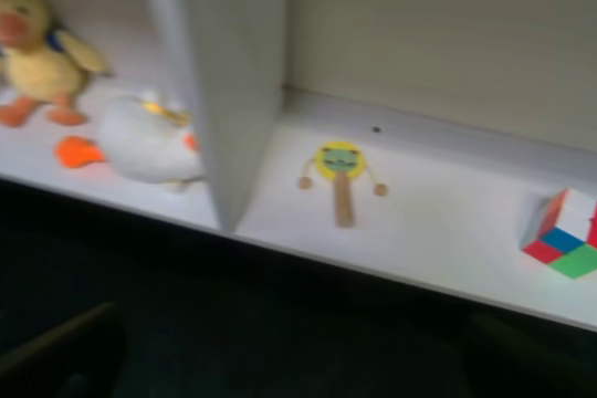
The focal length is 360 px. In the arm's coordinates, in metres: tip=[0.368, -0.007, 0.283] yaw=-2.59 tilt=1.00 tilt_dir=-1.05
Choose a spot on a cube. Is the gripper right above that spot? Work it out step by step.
Cube: pixel (576, 243)
Spot straight below the gripper: (285, 376)
Offset right in the image: about 0.222 m
Offset up in the image: about 0.092 m
Image right, in the arm's axes = (cos(yaw), sin(yaw)) = (cos(-2.59), sin(-2.59)) = (-0.852, -0.524)
Image up, in the arm's axes = (-sin(yaw), cos(yaw)) = (0.524, -0.852)
Move = offset right * image right + offset up * image up = 0.222 * (-0.852, -0.524) + 0.092 * (0.524, -0.852) = (-0.141, -0.195) m
Goal = tip + move = (0.368, -0.007) + (-0.141, -0.195) = (0.227, -0.202) m
Distance to move = sqrt((-0.141)^2 + (-0.195)^2) = 0.241 m
Lined up (within 0.02 m)? 0.241 >= 0.02, so no
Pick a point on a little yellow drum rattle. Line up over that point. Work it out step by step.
Little yellow drum rattle: pixel (339, 161)
Spot straight below the gripper: (285, 376)
Offset right in the image: about 0.045 m
Offset up in the image: about 0.187 m
Image right, in the arm's axes = (cos(yaw), sin(yaw)) = (cos(-2.59), sin(-2.59)) = (-0.852, -0.524)
Image up, in the arm's axes = (-sin(yaw), cos(yaw)) = (0.524, -0.852)
Move = offset right * image right + offset up * image up = 0.045 * (-0.852, -0.524) + 0.187 * (0.524, -0.852) = (0.060, -0.183) m
Goal = tip + move = (0.368, -0.007) + (0.060, -0.183) = (0.428, -0.190) m
Distance to move = sqrt(0.060^2 + (-0.183)^2) = 0.193 m
Lined up already (within 0.02 m)? 0.193 >= 0.02, so no
